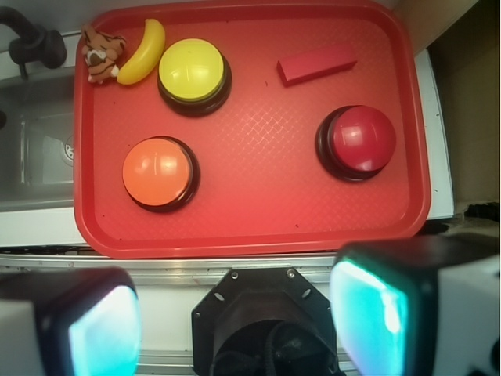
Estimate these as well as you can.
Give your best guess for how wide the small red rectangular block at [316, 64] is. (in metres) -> Maybe 0.034 metres.
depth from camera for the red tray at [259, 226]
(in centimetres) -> It's about 30.1 centimetres away.
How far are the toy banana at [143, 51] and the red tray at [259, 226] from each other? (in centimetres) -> About 25.0 centimetres, straight-line.
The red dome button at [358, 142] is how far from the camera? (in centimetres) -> That's 27.2 centimetres.
